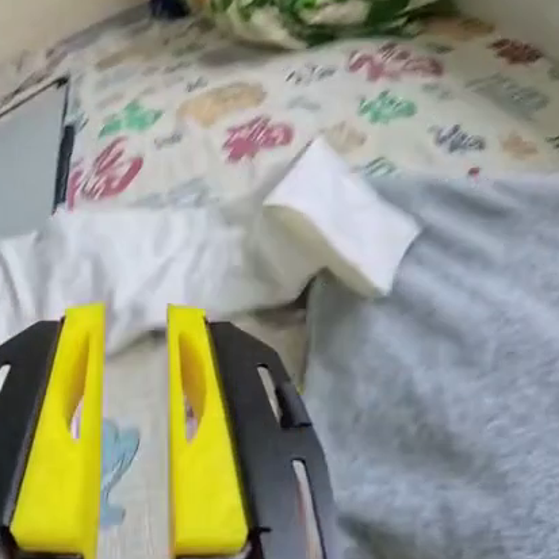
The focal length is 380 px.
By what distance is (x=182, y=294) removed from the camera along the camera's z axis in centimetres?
76.8

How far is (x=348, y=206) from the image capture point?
607 mm

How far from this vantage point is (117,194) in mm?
1066

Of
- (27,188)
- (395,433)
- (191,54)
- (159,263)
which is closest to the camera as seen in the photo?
(395,433)

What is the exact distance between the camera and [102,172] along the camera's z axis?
1165 millimetres

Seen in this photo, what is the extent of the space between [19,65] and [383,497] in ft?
11.964

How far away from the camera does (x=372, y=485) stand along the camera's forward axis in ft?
1.310

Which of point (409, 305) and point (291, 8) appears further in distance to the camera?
point (291, 8)

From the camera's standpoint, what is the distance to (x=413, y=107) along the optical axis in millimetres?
1128

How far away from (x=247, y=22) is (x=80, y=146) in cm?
87.6

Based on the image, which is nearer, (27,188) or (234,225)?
(234,225)

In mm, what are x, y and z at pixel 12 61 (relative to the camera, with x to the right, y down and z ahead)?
(-2127, -2056, 2525)

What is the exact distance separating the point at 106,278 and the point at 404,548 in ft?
2.505

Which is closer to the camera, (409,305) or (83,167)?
(409,305)

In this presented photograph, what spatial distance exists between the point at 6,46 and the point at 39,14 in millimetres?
452

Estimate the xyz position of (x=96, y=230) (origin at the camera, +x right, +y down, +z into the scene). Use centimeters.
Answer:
(-46.6, -13.7, 91.7)

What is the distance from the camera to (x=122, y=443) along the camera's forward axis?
1.946 ft

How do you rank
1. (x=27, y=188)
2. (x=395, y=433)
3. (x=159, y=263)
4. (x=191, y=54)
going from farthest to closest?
(x=191, y=54) → (x=27, y=188) → (x=159, y=263) → (x=395, y=433)

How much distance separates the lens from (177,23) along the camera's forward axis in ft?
7.314

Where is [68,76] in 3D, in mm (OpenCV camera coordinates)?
(-1254, -1396, 2071)

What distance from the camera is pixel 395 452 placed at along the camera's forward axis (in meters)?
0.420

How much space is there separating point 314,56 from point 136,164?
86.8cm

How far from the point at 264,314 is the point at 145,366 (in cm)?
24.8
